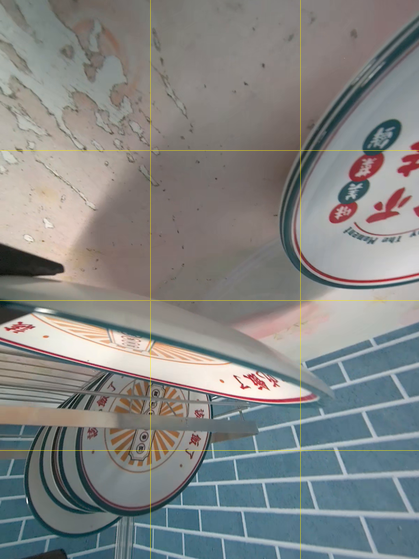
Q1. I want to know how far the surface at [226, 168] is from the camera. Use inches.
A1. about 6.1 in

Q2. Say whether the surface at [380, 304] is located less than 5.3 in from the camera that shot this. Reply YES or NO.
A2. NO

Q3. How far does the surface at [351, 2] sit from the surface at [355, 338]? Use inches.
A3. about 15.5 in

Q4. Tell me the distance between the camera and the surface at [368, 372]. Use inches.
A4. about 16.4 in

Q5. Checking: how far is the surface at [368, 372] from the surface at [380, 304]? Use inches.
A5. about 6.4 in

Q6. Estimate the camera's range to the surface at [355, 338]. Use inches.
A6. about 15.6 in

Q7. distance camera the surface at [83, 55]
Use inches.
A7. about 4.2 in

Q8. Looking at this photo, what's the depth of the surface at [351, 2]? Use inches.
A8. about 4.3 in

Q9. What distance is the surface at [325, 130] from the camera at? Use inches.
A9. about 4.8 in

